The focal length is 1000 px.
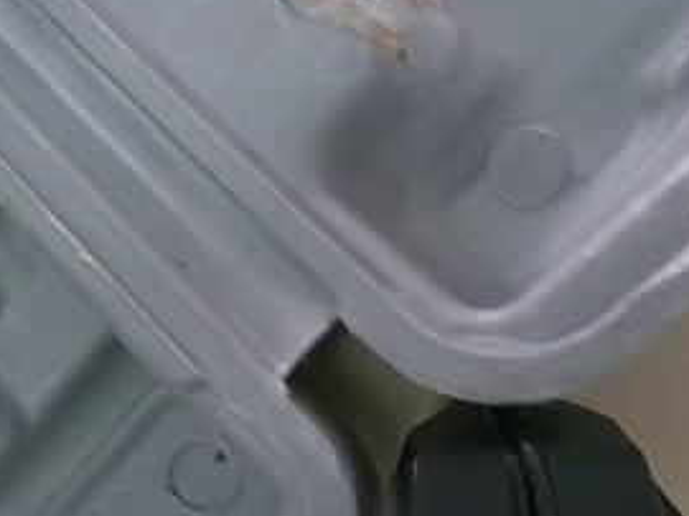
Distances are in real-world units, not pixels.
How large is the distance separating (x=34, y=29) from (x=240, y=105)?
0.02 metres

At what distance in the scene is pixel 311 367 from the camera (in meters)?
0.09

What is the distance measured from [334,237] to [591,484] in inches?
1.25

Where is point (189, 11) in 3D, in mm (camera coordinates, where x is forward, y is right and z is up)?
(98, -14, 23)

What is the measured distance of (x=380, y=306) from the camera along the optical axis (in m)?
0.09

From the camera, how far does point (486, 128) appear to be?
0.10m

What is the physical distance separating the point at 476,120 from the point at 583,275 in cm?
2.1

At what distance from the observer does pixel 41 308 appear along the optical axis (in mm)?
103

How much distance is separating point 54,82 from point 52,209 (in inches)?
0.50

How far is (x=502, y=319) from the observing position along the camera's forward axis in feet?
0.28

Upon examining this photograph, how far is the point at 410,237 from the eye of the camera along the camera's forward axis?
0.09m

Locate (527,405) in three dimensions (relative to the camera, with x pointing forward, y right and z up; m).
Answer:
(0.088, 0.016, -0.013)

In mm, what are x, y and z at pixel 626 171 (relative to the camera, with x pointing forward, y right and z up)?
(89, 25, 8)

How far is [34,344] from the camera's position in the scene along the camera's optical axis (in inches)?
4.08

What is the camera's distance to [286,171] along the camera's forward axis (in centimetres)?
9.4

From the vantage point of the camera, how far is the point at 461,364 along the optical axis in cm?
8.3
